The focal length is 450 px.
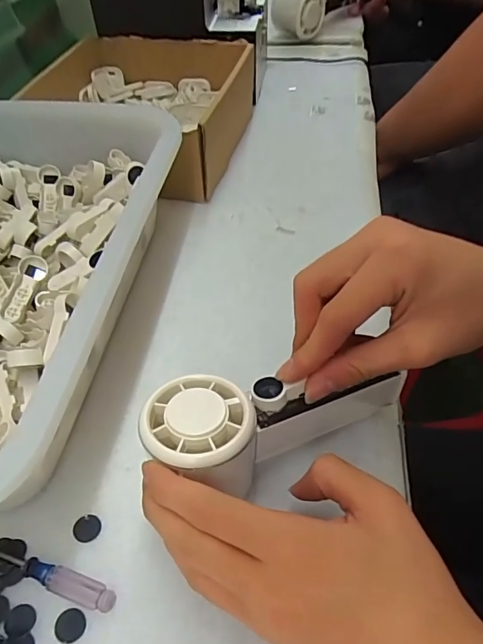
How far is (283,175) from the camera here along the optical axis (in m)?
0.468

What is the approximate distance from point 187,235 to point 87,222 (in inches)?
4.00

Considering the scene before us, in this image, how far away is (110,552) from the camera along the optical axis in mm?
226

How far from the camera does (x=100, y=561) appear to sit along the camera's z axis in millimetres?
223

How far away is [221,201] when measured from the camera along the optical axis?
44.6 centimetres

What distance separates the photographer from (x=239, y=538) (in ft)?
0.578

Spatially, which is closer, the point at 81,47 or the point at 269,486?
the point at 269,486

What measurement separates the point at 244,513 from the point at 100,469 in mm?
121

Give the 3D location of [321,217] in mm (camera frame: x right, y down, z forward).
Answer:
(73, -93, 430)

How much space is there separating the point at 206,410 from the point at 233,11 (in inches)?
20.00

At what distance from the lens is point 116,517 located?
24.0 cm

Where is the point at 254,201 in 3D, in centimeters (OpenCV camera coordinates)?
(1.1, -11.0, 44.0)

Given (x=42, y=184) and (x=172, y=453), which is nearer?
(x=172, y=453)

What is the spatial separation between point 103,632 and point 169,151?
1.031 ft

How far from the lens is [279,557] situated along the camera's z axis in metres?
0.170

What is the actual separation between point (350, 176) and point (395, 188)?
0.131m

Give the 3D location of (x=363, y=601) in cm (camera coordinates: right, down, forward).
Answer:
(4.7, 10.8, 16.2)

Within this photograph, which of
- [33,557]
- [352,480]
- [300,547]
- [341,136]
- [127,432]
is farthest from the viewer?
[341,136]

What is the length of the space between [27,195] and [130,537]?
1.032 ft

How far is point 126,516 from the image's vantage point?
0.240 metres

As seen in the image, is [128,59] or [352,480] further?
[128,59]

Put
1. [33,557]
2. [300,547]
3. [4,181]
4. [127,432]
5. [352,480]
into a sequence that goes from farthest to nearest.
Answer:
[4,181] > [127,432] > [33,557] > [352,480] > [300,547]

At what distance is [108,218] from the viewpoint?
339mm
